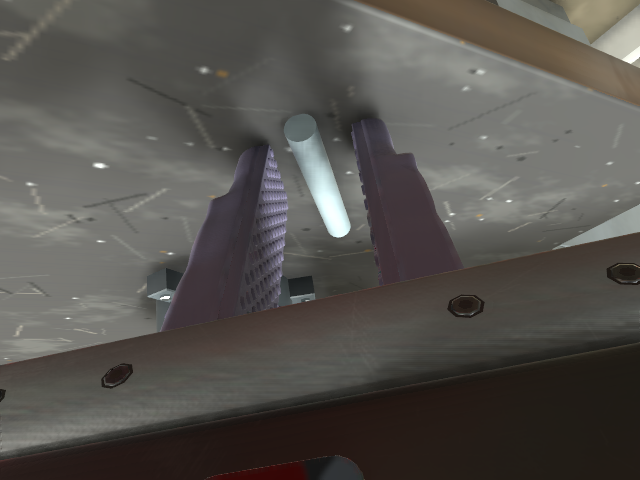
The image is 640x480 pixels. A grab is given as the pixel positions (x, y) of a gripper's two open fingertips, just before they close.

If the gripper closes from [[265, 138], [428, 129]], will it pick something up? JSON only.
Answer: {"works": false, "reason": "blocked"}

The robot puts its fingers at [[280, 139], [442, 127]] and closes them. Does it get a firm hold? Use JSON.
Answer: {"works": false, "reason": "blocked"}

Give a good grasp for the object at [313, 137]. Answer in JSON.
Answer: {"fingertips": [[286, 204], [370, 183]]}

